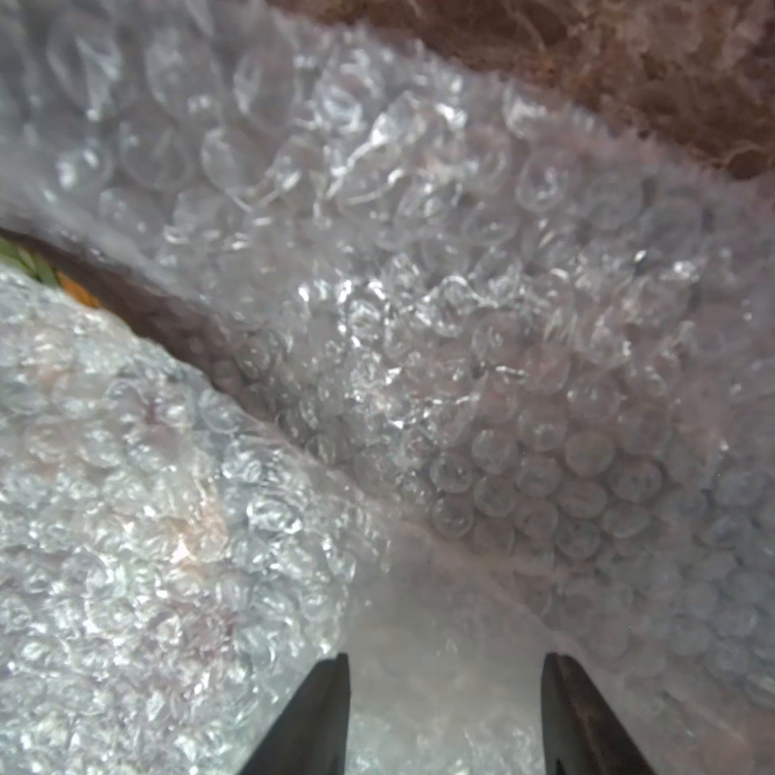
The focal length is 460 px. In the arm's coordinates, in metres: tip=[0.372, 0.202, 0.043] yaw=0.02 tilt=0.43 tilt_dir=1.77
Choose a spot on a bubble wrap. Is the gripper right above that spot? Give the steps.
Bubble wrap: at (620, 383)
Where the gripper would land: (449, 624)
Offset right in the image ≈ 0.041 m
Offset up in the image ≈ 0.059 m
Image right, in the arm's axes = (cos(yaw), sin(yaw)) = (cos(0.02), sin(0.02)) = (1.000, 0.020)
Image up, in the arm's axes = (-sin(yaw), cos(yaw)) = (-0.020, 1.000)
Move = offset right * image right + offset up * image up = 0.041 * (1.000, 0.020) + 0.059 * (-0.020, 1.000) = (0.040, 0.060) m
New position = tip + move = (0.372, 0.202) + (0.040, 0.060) = (0.412, 0.262) m
Length of the move = sqrt(0.040^2 + 0.060^2) = 0.072 m
Lined up (within 0.02 m)? 0.072 >= 0.02, so no
